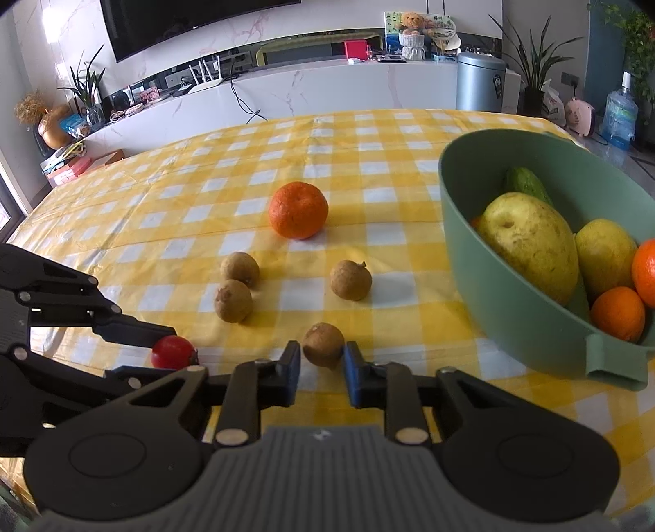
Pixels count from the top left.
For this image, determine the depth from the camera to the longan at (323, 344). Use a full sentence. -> The longan at (323, 344) has a depth from the camera of 0.163 m.
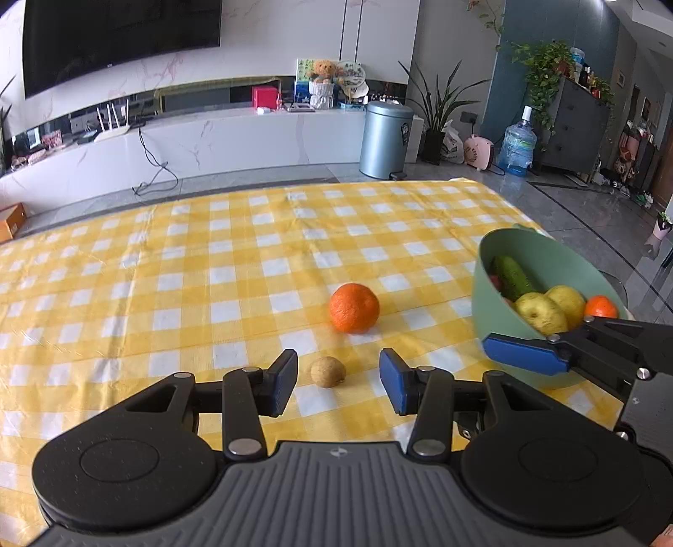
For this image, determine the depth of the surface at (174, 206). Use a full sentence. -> The surface at (174, 206) has a depth from the camera of 0.450 m.
